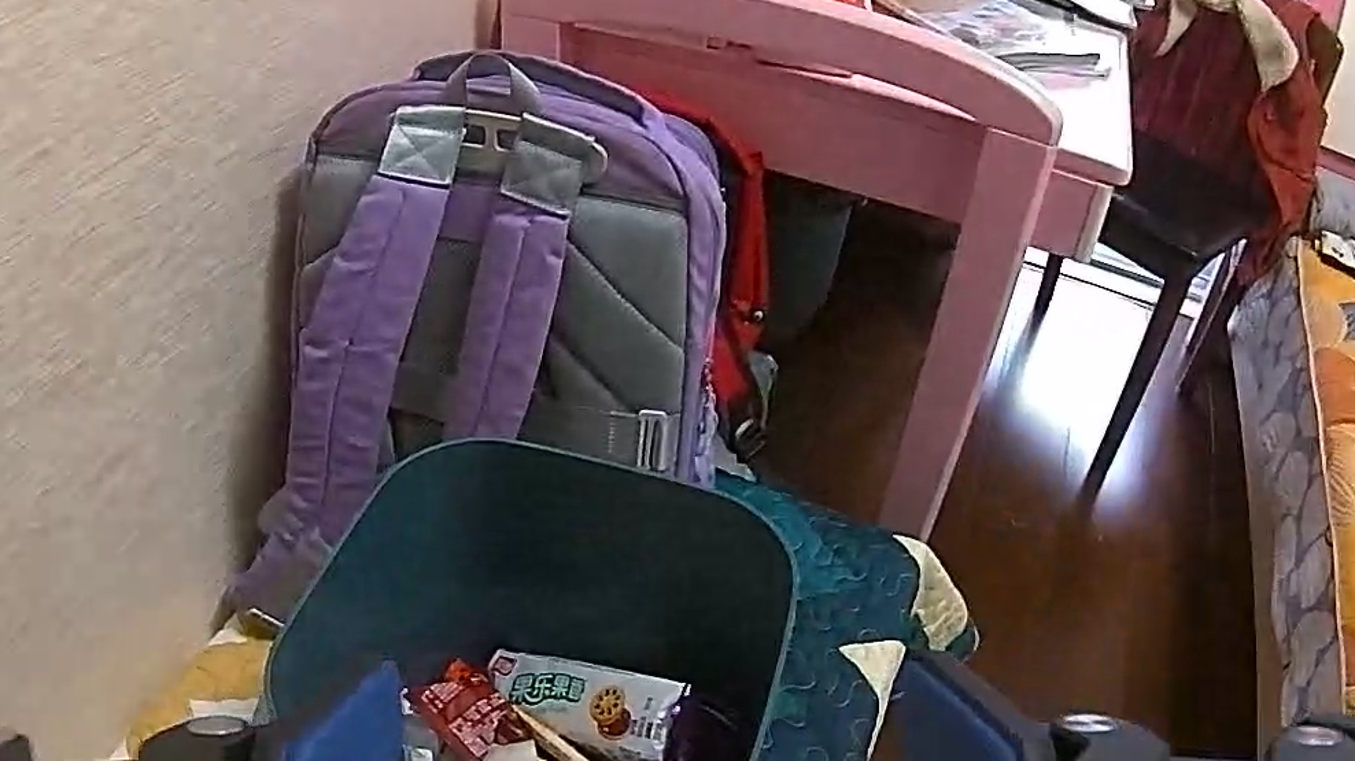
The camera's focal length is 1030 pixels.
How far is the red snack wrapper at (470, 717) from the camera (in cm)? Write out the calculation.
Real size ≈ 4.7 cm
Edge pixels: (441, 679), (493, 746)
Apparent size = √((493 − 441)² + (746 − 679)²) = 85 px
Distance from the camera = focal length × real size ÷ apparent size = 1030 × 4.7 ÷ 85 = 57.0 cm
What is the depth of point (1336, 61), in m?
1.310
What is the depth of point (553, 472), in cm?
56.3
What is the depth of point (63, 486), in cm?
59.4
